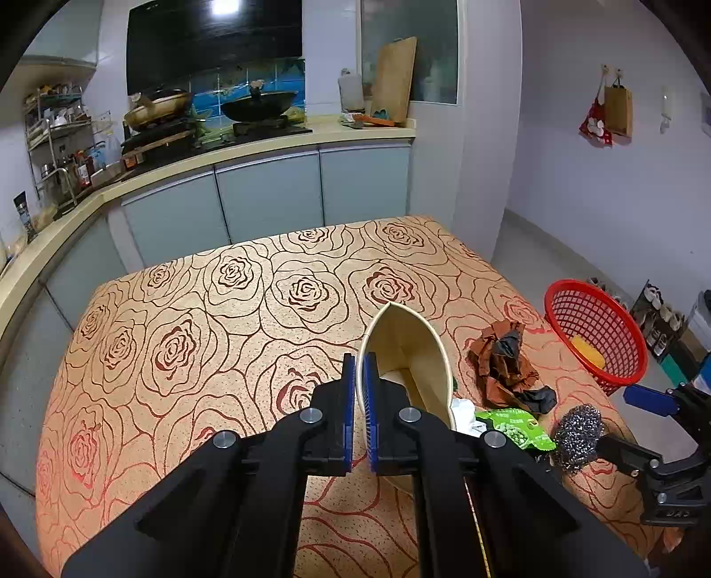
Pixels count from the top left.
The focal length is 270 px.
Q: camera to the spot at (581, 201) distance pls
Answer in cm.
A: Depth: 139.2 cm.
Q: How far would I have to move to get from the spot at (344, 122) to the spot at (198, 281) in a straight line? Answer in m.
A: They're about 1.087 m apart.
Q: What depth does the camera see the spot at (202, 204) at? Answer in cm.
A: Approximately 78.7 cm.
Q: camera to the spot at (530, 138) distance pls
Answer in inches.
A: About 62.4 in from the camera.
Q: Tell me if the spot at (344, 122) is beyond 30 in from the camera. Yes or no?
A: yes
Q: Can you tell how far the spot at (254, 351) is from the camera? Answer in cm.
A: About 25.4 cm.
